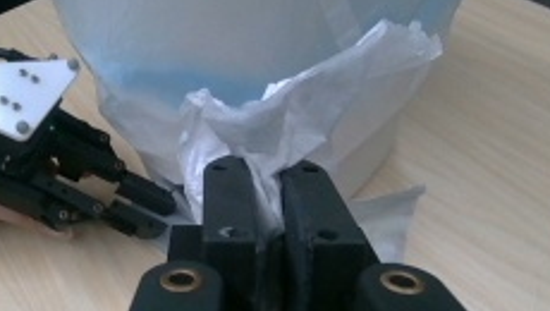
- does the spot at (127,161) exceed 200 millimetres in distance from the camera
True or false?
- true
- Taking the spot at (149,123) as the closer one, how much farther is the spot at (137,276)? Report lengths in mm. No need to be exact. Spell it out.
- eighty-six millimetres
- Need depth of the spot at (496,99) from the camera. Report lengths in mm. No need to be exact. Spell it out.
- four hundred forty-one millimetres
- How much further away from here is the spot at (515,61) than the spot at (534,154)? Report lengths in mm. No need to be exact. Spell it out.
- seventy-two millimetres
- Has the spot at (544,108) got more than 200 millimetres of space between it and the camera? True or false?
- true
